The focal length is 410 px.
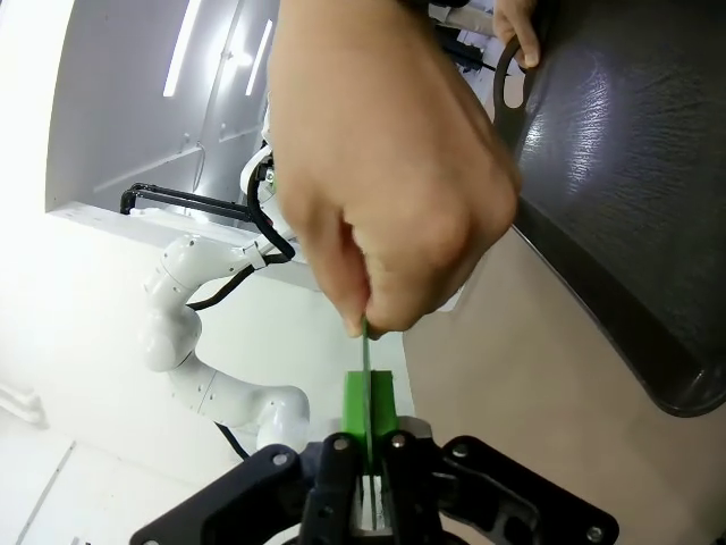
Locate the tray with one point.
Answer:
(635, 204)

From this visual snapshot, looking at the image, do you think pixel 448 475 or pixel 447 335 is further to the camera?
pixel 447 335

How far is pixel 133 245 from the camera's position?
1793 mm

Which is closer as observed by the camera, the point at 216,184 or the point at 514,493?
the point at 514,493

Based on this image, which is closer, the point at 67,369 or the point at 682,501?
the point at 682,501

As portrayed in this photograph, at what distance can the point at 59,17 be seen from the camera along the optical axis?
1265 mm

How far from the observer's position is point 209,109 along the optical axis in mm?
3809

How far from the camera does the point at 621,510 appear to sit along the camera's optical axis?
216mm

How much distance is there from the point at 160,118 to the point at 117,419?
7.535 feet

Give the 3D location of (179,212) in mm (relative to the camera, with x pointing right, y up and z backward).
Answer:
(-1119, 412, -2294)

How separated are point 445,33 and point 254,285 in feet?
8.406

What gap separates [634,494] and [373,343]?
5.887 ft

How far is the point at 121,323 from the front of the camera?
1977 mm

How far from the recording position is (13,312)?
1939 mm

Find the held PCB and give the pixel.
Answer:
(365,353)

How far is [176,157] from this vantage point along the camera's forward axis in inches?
133.70

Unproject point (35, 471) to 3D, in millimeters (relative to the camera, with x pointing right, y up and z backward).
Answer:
(-2386, -1388, -2028)

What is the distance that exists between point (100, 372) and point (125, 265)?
2.756 feet

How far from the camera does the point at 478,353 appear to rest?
530 millimetres
